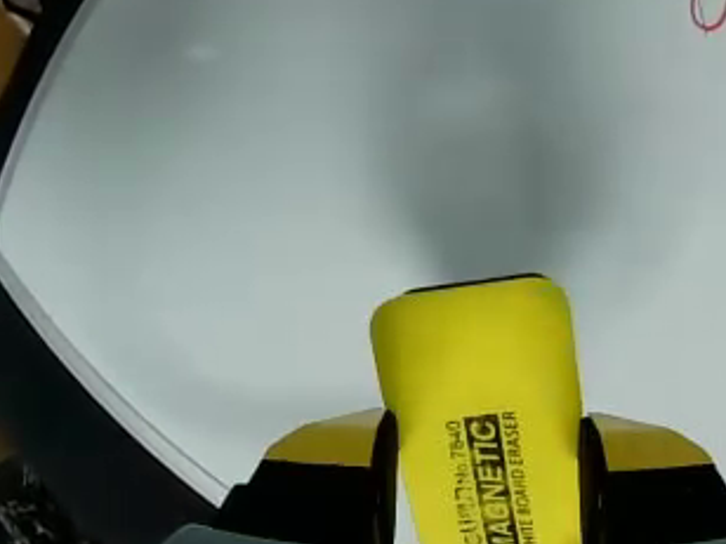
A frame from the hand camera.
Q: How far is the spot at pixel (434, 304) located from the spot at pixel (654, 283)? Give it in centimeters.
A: Just about 13.2 centimeters.
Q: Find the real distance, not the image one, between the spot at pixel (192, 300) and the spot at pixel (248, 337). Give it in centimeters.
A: Roughly 3.5 centimeters in a straight line.
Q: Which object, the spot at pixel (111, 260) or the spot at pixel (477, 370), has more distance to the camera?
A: Probably the spot at pixel (111, 260).
